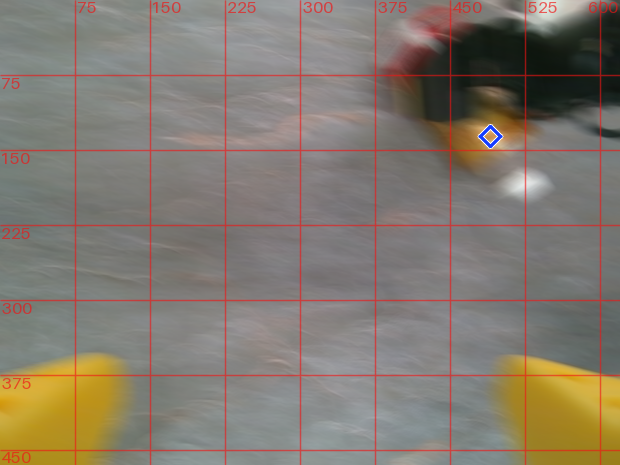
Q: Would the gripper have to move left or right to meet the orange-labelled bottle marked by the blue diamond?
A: Right
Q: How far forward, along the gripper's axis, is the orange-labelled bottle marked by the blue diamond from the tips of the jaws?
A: ~25.1 centimeters
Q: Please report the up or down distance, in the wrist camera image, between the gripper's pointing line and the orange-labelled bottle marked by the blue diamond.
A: 0.8 centimeters up
